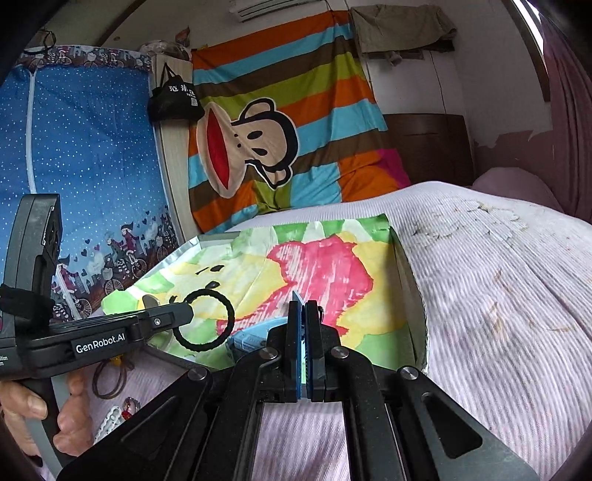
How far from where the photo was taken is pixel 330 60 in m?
1.145

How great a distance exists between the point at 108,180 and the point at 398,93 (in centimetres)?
176.6

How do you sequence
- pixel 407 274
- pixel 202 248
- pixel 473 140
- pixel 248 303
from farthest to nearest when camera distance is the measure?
pixel 473 140 > pixel 202 248 > pixel 248 303 > pixel 407 274

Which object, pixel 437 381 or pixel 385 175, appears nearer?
pixel 437 381

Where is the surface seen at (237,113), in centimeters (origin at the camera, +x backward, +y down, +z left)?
(-130.7, -92.4, 40.7)

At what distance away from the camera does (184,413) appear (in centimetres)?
4.8

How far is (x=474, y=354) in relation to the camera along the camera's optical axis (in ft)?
0.378

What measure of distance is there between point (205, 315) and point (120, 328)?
15.6 centimetres

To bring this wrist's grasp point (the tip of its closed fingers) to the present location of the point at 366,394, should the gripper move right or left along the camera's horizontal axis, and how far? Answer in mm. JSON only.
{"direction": "right", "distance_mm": 19}

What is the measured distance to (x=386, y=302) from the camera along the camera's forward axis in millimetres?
213

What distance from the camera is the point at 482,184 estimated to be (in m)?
0.731

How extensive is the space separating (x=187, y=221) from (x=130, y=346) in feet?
4.522

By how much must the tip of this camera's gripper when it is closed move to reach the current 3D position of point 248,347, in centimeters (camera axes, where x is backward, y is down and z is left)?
(-1.4, 3.0, 3.5)

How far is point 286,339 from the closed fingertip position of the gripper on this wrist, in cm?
4.1

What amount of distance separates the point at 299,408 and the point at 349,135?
4.512 ft

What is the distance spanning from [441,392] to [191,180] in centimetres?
151.8

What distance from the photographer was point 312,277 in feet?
0.916

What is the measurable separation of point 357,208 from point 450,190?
190 mm

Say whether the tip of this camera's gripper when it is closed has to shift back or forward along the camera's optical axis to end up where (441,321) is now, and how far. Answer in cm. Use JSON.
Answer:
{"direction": "forward", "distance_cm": 3.0}

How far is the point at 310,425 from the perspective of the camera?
4.42 inches

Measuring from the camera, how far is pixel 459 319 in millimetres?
150

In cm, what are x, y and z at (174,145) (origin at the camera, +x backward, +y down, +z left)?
(-115.2, -64.3, 76.3)

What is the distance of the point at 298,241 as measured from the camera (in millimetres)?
340

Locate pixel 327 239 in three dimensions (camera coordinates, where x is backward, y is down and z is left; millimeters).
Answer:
(-326, -14, -43)

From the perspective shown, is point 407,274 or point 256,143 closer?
point 407,274

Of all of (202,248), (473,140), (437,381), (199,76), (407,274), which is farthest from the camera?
(199,76)

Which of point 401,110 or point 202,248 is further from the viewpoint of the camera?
point 401,110
